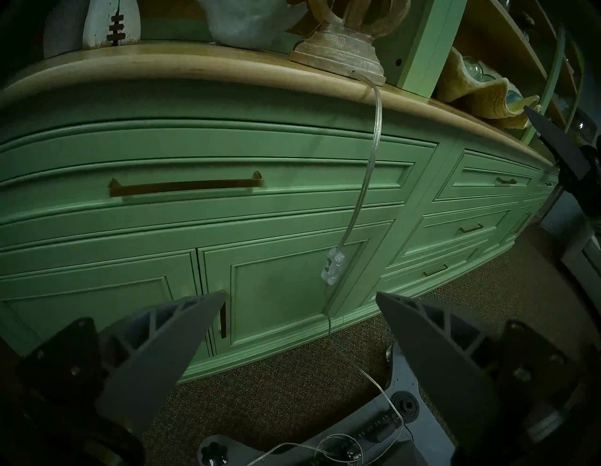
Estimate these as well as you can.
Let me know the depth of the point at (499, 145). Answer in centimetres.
48.1 centimetres
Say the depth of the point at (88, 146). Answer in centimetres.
17.3 centimetres
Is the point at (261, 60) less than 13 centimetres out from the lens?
no
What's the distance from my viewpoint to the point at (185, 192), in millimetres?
256 millimetres
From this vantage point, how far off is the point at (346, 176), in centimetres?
35.1 centimetres
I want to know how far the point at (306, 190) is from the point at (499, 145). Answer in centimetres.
53.0 centimetres
